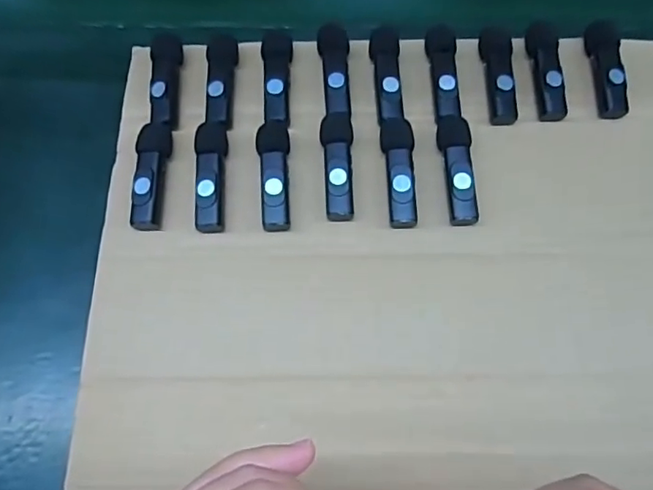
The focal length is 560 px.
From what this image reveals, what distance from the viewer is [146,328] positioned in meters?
0.31

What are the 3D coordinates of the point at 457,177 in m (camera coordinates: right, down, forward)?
(0.074, -0.038, 0.311)

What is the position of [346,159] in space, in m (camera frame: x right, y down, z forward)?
(0.012, -0.049, 0.317)

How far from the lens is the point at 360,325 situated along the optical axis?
30.6 cm

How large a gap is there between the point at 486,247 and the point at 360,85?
4.93 inches

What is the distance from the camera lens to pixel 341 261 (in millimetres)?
314

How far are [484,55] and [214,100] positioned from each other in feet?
0.56

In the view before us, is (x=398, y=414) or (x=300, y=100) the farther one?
(x=300, y=100)

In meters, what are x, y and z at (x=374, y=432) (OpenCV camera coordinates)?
(0.024, 0.092, 0.284)

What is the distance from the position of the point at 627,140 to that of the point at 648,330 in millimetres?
113

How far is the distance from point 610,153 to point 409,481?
217mm

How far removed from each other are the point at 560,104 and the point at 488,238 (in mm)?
96

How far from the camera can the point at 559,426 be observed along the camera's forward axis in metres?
0.28

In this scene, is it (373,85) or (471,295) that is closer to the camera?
(471,295)

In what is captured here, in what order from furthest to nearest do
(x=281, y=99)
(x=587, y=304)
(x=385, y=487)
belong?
(x=281, y=99), (x=587, y=304), (x=385, y=487)

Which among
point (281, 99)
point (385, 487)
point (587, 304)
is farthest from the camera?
point (281, 99)

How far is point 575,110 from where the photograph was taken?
336 mm

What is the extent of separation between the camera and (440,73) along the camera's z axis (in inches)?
13.24

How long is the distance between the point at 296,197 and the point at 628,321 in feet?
0.62

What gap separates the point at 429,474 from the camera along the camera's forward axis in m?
0.28

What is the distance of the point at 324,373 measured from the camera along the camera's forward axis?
29.7 centimetres

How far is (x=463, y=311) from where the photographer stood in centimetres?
30.5

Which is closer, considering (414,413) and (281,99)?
(414,413)
